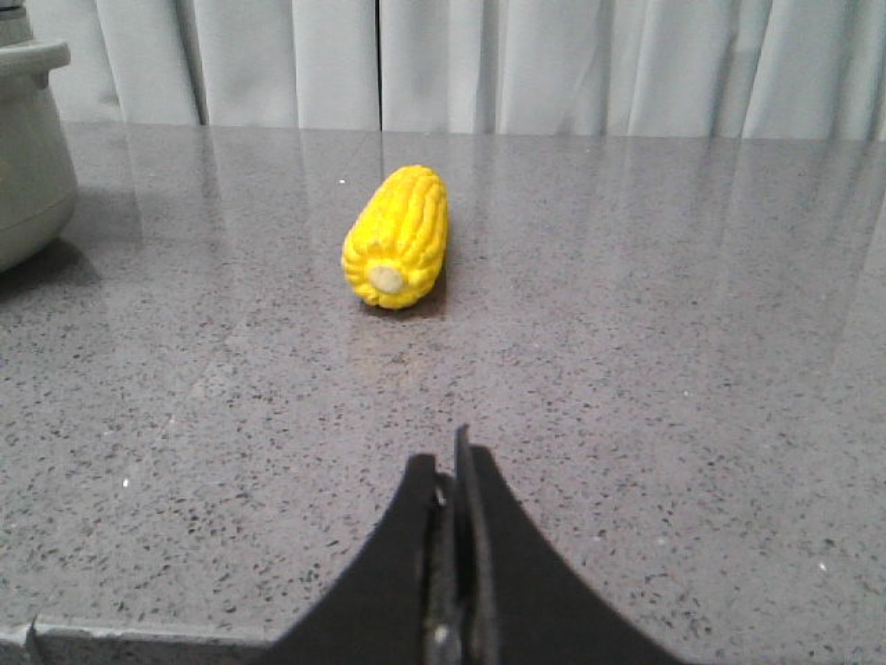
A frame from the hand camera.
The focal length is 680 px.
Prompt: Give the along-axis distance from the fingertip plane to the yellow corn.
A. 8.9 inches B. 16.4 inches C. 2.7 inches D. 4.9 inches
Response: A

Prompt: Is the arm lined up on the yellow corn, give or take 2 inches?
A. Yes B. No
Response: A

